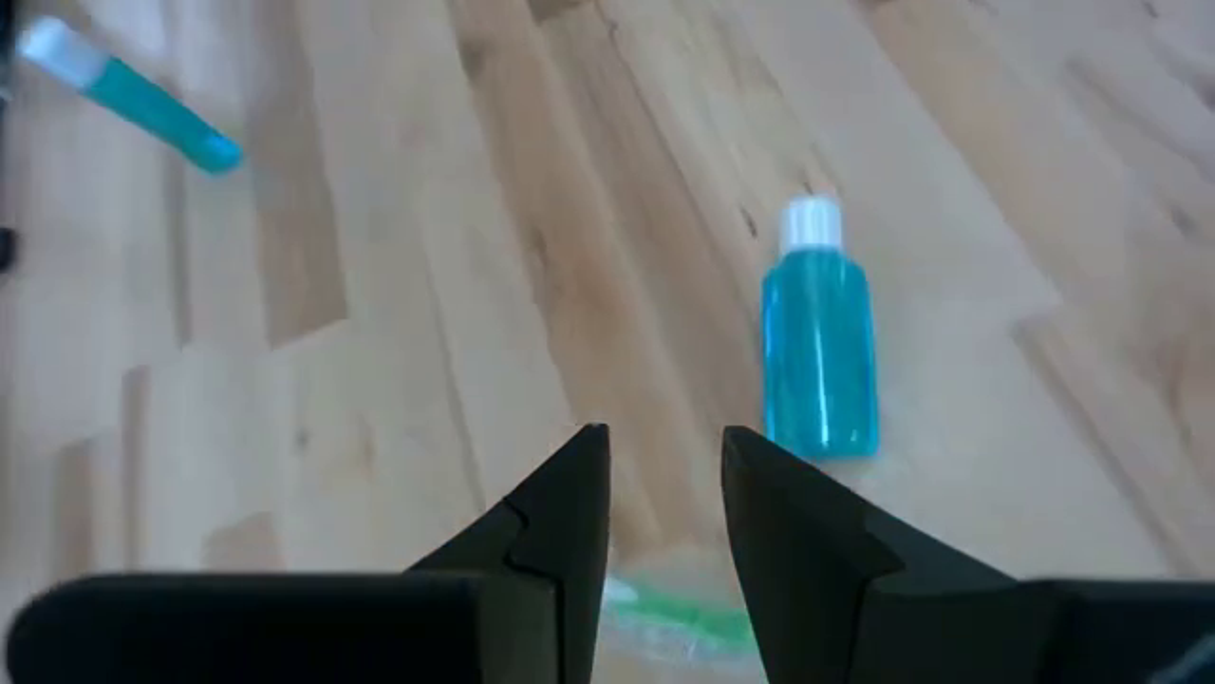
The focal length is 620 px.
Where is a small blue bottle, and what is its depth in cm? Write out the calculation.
Pixel: (821, 373)
Opposite edges: (816, 196), (823, 458)
Size in pixels = sqrt((823 - 816)**2 + (458 - 196)**2) = 262 px
Real size ~ 9.2 cm
Depth = focal length * real size / size in pixels = 620 * 9.2 / 262 = 21.8 cm
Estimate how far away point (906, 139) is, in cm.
24.1
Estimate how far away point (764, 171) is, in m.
0.25
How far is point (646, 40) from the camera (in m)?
0.29
